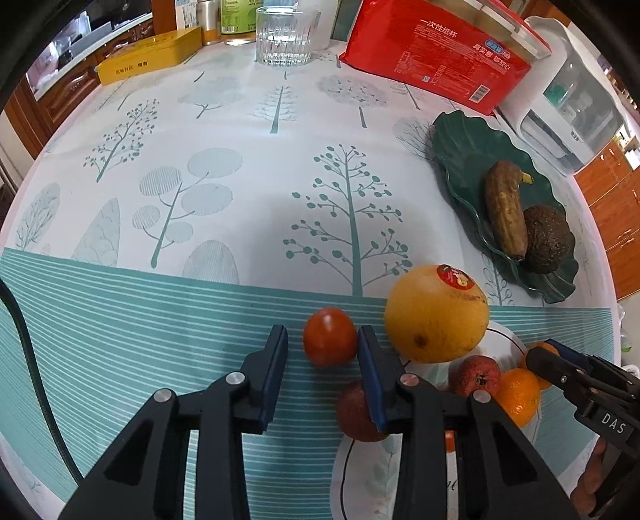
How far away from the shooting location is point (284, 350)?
0.353 ft

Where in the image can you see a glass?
(286, 34)

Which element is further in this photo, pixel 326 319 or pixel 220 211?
pixel 220 211

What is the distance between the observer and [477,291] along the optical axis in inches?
3.88

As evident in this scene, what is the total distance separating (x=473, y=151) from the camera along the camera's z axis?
217 millimetres

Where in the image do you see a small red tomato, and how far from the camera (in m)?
(329, 337), 0.108 m

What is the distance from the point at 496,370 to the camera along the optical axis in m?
0.11

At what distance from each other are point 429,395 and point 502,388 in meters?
0.11

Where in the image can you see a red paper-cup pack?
(435,66)

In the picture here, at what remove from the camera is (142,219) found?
13.9cm

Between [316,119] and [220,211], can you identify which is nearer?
[220,211]

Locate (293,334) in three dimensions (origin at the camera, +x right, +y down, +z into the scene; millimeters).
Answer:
(-14, 35, 131)

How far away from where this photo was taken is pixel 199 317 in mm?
125

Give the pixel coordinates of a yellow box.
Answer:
(149, 54)

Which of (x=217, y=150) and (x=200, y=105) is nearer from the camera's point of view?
(x=217, y=150)

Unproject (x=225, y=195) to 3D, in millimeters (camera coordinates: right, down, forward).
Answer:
(-64, -51, 154)

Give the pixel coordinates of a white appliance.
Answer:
(567,104)

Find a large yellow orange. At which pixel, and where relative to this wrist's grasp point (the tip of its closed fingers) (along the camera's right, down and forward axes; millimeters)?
(437,312), offset (51, -17, -34)

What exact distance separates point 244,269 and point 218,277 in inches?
0.63

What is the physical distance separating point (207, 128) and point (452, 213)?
226mm

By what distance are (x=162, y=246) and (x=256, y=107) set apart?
0.16 m

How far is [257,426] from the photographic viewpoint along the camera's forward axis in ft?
0.20

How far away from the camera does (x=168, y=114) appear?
0.18m
